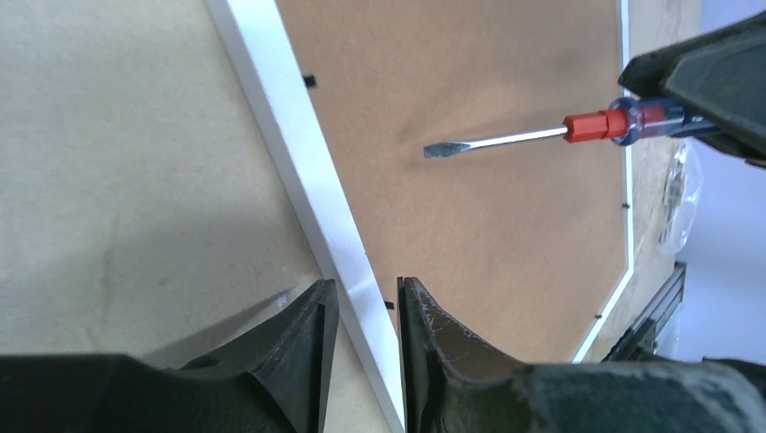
How far is the screwdriver at pixel (637,119) laterally from where the fingertips are? [millimetres] Roughly is fine. Format: JSON Positive means right.
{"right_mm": 105}
If the gripper moves 30mm in the direction it points, is it still short of the screwdriver at pixel (637,119), or not? Format: JSON
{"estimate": true}
